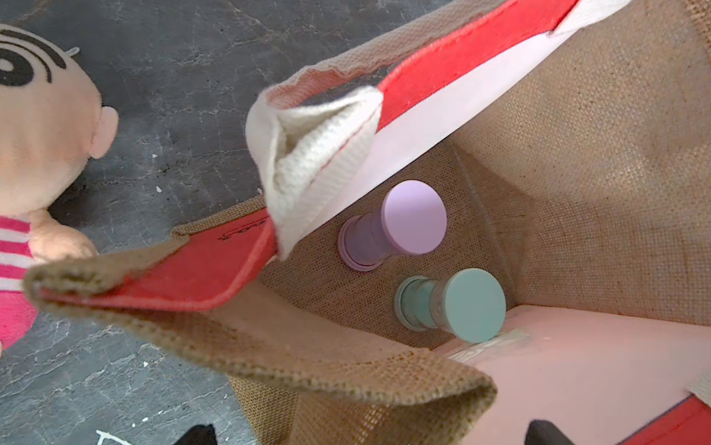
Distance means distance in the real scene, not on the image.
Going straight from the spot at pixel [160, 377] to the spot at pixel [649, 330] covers 31.1 cm.
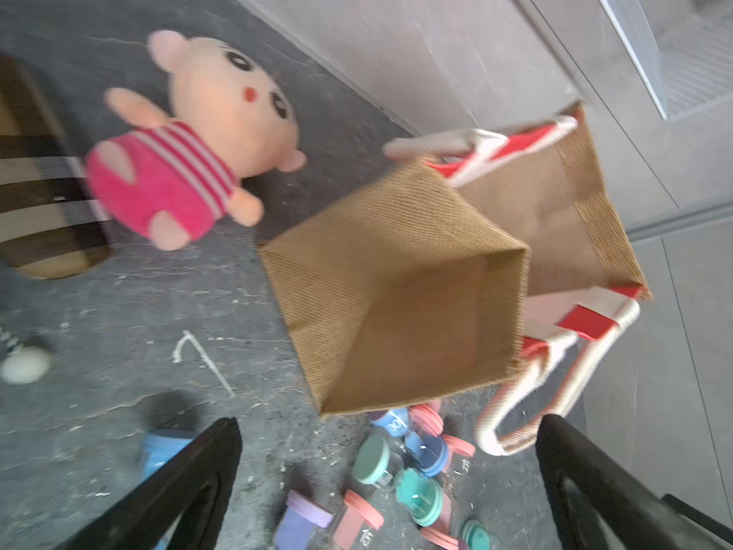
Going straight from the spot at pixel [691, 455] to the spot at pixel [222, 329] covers 82.6 cm.
